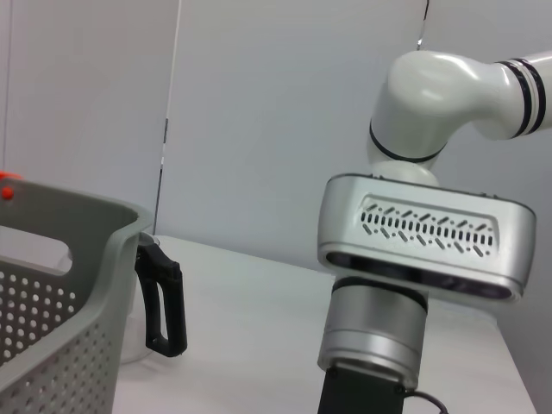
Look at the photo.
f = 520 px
(1) What's the z-distance of the surface at (90,155) from the camera? Measure in cm.
Solution: 81.5 cm
(2) How far does the camera sit from the surface at (65,24)? Measure in cm.
Solution: 69.7 cm
(3) What distance separates the surface at (175,109) from the camera? Measure in cm.
Solution: 90.4 cm
(4) closer to camera: the surface at (213,366) or the surface at (195,292)?
Solution: the surface at (213,366)
(5) Tell me the distance from the camera to the surface at (301,326). Measure in cm.
Solution: 67.9 cm
(6) How far does the surface at (128,66) lie from the point of view of this shot? Measure in cm.
Solution: 82.8 cm
(7) Not the pixel distance, the real one: how far is the surface at (65,24) from the surface at (128,66)? Measure in cm.
Solution: 14.1 cm
